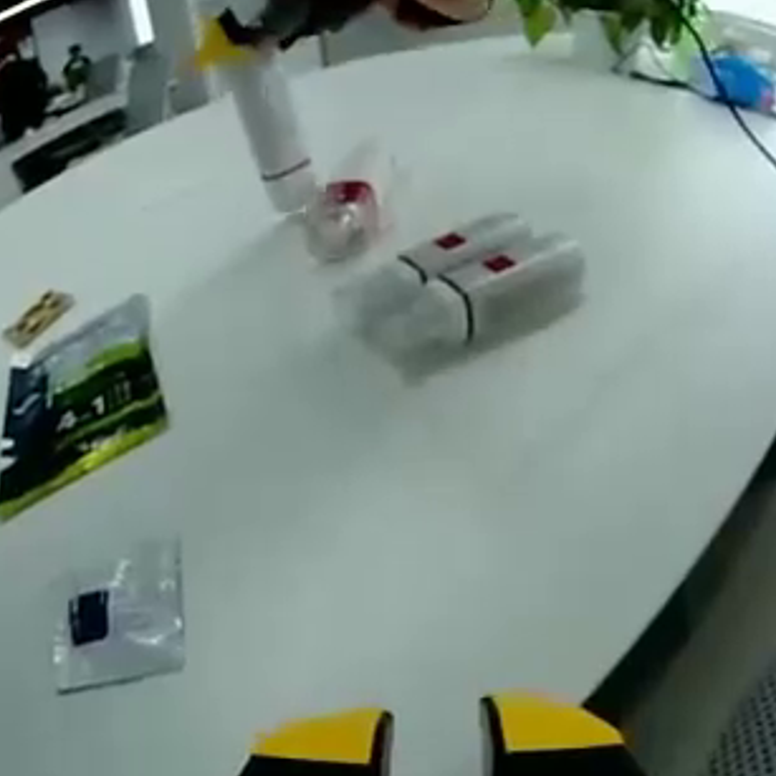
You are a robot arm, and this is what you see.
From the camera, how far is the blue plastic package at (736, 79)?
about 60.1 cm
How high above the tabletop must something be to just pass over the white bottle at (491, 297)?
about 3.1 cm
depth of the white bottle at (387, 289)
about 25.9 cm
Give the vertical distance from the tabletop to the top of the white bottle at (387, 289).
about 3.2 cm
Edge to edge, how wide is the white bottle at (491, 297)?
about 3.8 cm
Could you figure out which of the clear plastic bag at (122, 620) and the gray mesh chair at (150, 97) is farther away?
the gray mesh chair
